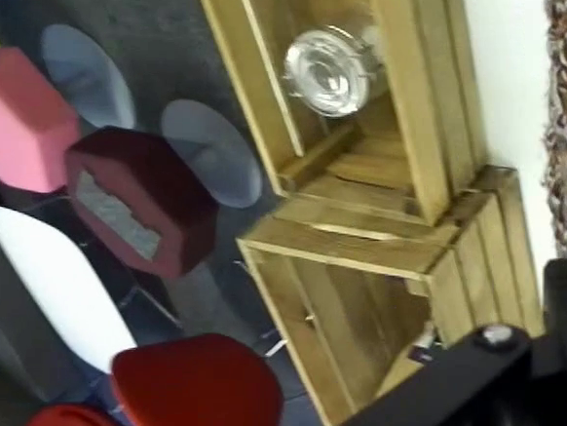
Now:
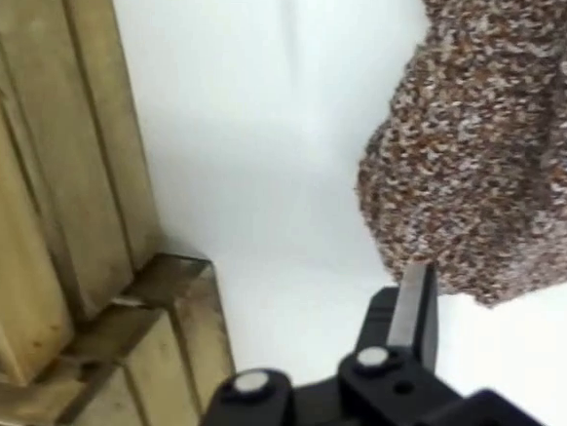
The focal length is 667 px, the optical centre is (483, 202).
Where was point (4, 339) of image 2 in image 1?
[424, 197]
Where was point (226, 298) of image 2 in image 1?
[525, 194]
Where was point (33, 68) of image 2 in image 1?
[435, 53]
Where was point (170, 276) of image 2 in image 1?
[494, 176]
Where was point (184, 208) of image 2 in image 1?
[501, 134]
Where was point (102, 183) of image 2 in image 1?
[461, 118]
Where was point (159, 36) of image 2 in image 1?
[489, 30]
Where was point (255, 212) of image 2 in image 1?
[543, 133]
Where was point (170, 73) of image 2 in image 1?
[494, 51]
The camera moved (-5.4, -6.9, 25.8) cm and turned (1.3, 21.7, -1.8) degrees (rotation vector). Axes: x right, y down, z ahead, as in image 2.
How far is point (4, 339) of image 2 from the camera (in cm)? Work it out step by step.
In image 1: (424, 197)
Lens distortion: small
Without the rotation = (424, 197) rotated by (-1.3, -21.7, 1.8) degrees = (147, 206)
Disparity in x = 147 - 4 = 143 px
Pixels from centre = 147 - 483 = -336 px
Depth = (focal length * move right - pixels from centre * move ahead) / disparity = (667 * (-5.4) - (-336) * 25.8) / 143 = (-3601.8 - (-8668.8)) / 143 = 5067 / 143 = 35.4 cm
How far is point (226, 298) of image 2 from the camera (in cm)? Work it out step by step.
In image 1: (525, 194)
Lens distortion: small
Without the rotation = (525, 194) rotated by (-1.3, -21.7, 1.8) degrees = (265, 207)
Disparity in y = 207 - 298 = -91 px
Pixels from centre = 207 - 202 = 5 px
Depth = (focal length * move down - pixels from centre * move ahead) / disparity = (667 * (-6.9) - 5 * 25.8) / (-91) = (-4602.3 - 129) / (-91) = -4731.3 / (-91) = 52.0 cm
